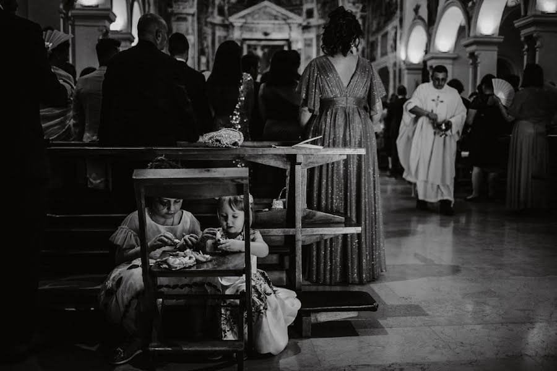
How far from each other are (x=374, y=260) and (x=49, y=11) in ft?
16.5

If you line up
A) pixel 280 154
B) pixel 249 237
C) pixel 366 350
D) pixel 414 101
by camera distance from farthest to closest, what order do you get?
pixel 414 101 > pixel 280 154 > pixel 366 350 > pixel 249 237

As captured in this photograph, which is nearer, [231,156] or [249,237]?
[249,237]

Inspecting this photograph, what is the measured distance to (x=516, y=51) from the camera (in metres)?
19.6

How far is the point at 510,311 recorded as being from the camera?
139 inches

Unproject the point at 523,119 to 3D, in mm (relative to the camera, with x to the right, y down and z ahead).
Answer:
(3279, -891, 7402)

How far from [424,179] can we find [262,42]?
23.5 meters

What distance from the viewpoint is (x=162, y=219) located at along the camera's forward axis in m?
2.99

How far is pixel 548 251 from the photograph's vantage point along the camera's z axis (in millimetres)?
5227

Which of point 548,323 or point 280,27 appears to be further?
point 280,27

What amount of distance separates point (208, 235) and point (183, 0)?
79.4 feet

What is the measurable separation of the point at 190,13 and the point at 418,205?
20144mm

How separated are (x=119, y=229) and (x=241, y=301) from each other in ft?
2.67

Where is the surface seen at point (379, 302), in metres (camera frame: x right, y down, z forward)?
(0.68, 0.79, 3.72)

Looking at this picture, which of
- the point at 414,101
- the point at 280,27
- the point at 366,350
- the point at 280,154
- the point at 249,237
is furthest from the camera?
the point at 280,27

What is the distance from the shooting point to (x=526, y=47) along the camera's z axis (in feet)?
31.3

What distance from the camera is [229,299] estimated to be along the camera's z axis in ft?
8.93

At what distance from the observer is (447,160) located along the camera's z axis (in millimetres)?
7410

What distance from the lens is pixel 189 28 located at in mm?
25141

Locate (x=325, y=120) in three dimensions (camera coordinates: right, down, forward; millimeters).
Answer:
(353, -488, 4172)

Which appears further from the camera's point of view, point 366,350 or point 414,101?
point 414,101

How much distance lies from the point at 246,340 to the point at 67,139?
3.56 meters

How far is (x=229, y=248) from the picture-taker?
2.64 m
